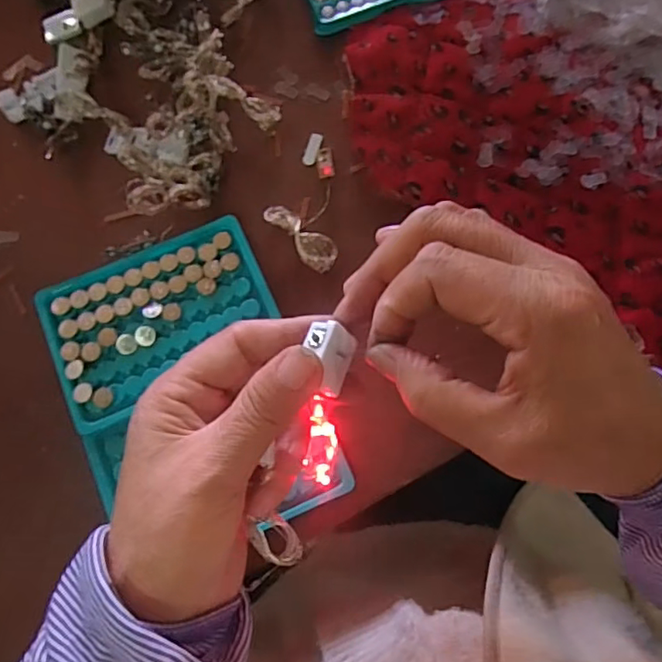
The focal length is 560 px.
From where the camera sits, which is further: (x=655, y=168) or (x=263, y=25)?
(x=263, y=25)

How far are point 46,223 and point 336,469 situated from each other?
25.1cm

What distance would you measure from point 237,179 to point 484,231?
218mm

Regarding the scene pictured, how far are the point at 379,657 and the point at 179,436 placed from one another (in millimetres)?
172

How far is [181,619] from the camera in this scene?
8.44 inches

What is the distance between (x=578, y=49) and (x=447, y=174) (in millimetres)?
143

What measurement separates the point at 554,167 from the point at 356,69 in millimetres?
150

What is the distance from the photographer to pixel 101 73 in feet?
1.35

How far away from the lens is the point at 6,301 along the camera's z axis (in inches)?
14.10

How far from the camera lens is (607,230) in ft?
1.18

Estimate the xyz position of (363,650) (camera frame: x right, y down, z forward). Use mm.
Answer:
(18, 173, 305)

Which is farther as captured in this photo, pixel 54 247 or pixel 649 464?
pixel 54 247

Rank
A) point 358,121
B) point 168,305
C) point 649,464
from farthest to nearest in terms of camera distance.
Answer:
point 358,121 → point 168,305 → point 649,464

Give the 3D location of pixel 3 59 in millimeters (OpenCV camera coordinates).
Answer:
(-240, -198, 413)

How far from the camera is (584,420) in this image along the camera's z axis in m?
0.20

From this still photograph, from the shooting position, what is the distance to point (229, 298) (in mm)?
351

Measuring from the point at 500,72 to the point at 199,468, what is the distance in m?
0.34

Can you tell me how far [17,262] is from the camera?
1.208 feet

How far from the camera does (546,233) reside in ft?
1.18

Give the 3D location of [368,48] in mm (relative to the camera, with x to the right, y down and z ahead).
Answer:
(26, -197, 393)

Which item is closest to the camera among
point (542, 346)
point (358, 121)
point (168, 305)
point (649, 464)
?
point (542, 346)

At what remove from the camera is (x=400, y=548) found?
42.8 centimetres

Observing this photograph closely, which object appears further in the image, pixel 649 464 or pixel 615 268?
pixel 615 268
